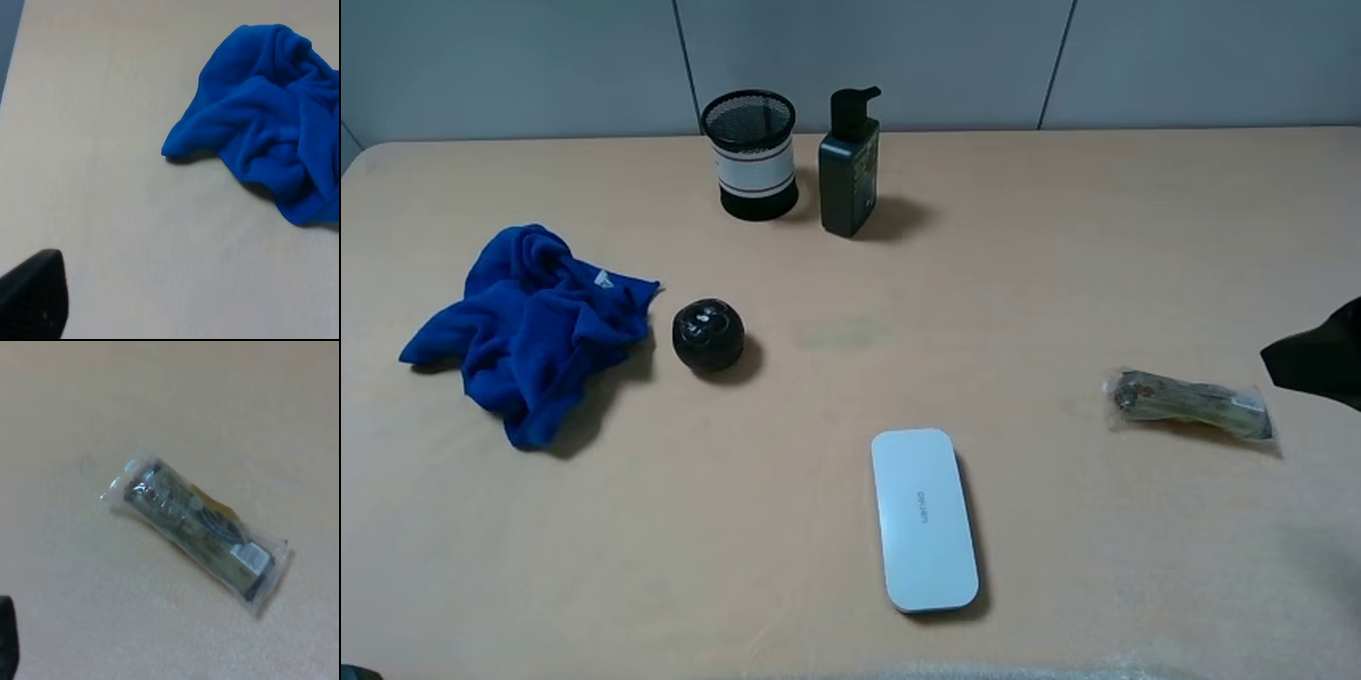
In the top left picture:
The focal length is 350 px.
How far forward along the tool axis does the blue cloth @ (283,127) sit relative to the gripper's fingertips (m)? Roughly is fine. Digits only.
0.27
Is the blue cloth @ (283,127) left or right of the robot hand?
right
